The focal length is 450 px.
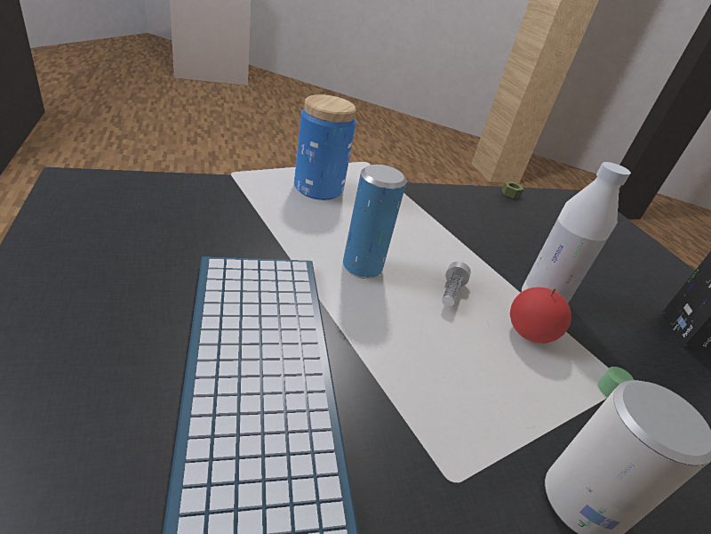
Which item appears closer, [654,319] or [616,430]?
[616,430]

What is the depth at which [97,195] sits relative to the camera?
0.610 m

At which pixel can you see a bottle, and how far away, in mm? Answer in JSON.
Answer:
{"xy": [579, 233], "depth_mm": 519}

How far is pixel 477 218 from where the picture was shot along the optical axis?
755 millimetres

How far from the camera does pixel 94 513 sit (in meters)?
0.309

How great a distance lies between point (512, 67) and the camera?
2.439 metres

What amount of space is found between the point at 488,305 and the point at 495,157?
2226 millimetres

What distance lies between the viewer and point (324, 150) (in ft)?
2.146

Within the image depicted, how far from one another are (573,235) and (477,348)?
0.567 feet

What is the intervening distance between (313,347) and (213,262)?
164 mm

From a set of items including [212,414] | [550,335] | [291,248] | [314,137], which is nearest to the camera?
[212,414]

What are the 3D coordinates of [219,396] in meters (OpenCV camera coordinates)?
(-0.114, 0.109, 0.382)

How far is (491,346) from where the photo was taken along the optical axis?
0.512 meters

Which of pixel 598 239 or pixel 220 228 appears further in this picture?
pixel 220 228

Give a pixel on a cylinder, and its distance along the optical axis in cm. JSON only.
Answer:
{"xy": [613, 380], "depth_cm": 47.1}

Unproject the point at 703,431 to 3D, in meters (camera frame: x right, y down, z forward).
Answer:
(0.233, 0.110, 0.303)

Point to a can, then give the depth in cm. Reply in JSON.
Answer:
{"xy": [627, 459], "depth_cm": 30.3}

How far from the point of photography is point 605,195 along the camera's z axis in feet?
1.639

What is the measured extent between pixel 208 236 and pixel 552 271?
434mm

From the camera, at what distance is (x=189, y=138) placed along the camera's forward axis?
2.405m
